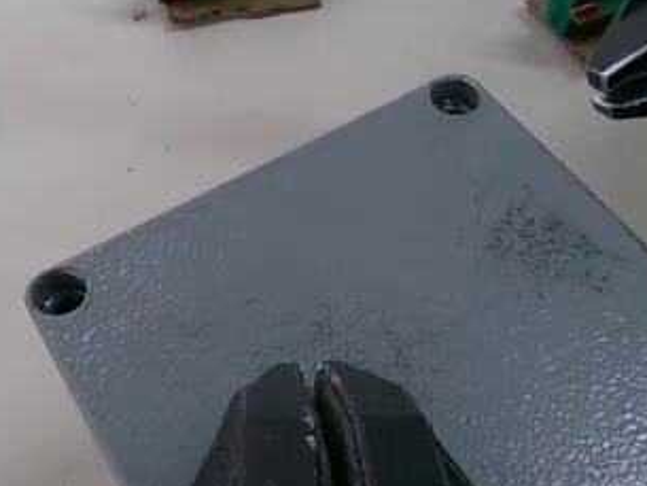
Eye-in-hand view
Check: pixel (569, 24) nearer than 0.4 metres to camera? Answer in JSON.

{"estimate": true}

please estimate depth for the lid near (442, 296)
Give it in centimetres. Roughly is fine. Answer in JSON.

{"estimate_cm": 12}

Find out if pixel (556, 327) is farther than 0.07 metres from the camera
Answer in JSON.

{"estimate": true}

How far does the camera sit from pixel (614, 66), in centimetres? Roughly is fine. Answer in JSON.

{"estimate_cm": 14}

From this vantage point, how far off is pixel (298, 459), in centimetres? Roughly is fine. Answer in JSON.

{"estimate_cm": 7}

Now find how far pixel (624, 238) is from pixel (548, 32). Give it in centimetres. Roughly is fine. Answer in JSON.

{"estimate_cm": 12}

